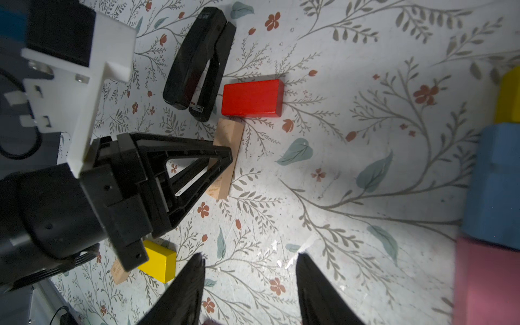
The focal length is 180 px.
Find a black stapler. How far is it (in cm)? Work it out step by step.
Position in the image: (208, 41)
Edge pixels: (176, 55), (224, 69)
Span in pixels = sqrt((224 - 176)**2 + (69 - 55)**2) = 50 px
Real span ~ 4.9 cm
Depth = focal length * real span / span in pixels = 180 * 4.9 / 50 = 17.6 cm
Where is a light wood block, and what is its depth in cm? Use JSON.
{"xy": [230, 129], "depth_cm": 18.2}
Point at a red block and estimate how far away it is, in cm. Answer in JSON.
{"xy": [250, 99], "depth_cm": 17.3}
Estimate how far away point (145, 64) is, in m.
0.279
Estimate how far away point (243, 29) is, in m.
0.198
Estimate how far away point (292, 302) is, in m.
0.159
